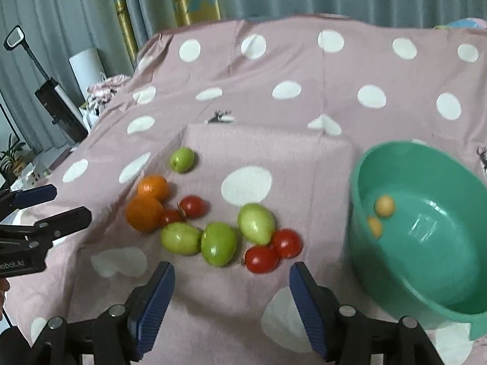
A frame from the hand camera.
If the only one of the big green fruit @ (x=218, y=240) and the small green apple @ (x=182, y=159) left unmoved is the one nearest the lens, is the small green apple @ (x=182, y=159) left unmoved?
(1) yes
(2) no
2
By the rule that equal-sized things look smaller with distance, which of two equal-sized objects at these positions would seem largest, the big green fruit @ (x=218, y=240) or the small green apple @ (x=182, y=159)?
(1) the big green fruit
(2) the small green apple
1
